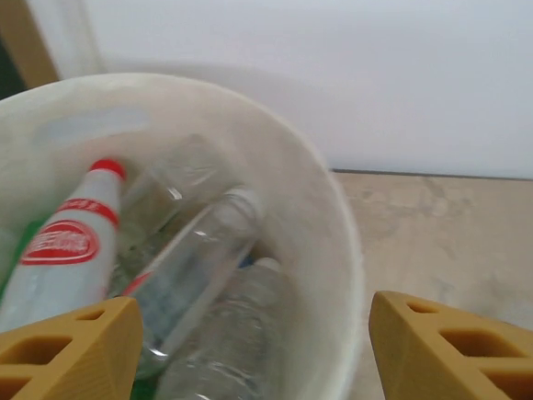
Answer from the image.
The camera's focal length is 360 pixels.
> If the robot turns its camera a little to the right, does the bin at [28, 148] move toward the middle of the view?
1) yes 2) no
2
> If the gripper's lateral error is its position minus the white bottle at [61, 275]'s, with leftward positive in the camera view, is that error negative or positive?
1) negative 2) positive
1
